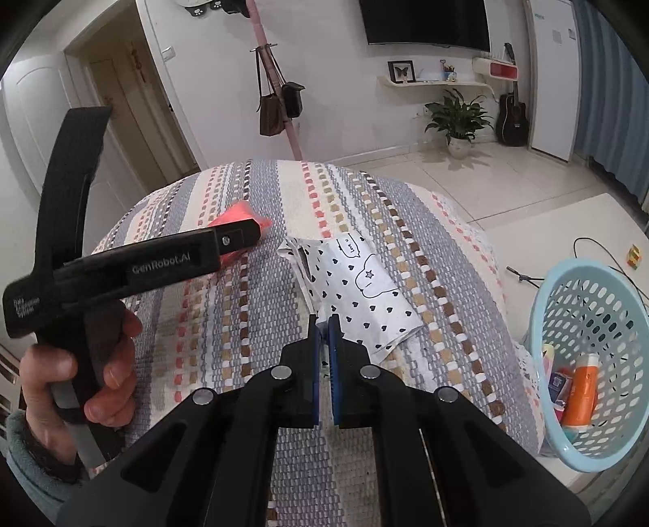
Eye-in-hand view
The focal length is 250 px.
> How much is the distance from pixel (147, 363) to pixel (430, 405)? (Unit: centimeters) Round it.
19 centimetres or so.
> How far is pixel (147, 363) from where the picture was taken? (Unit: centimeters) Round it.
The camera is 15 centimetres from pixel (147, 363).
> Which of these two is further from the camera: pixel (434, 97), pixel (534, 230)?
Pixel (434, 97), it's more distant.
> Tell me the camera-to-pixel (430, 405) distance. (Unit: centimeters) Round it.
That's 6 centimetres.
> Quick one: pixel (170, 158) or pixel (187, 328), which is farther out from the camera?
Pixel (170, 158).
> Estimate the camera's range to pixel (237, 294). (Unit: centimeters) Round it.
17 centimetres from the camera.
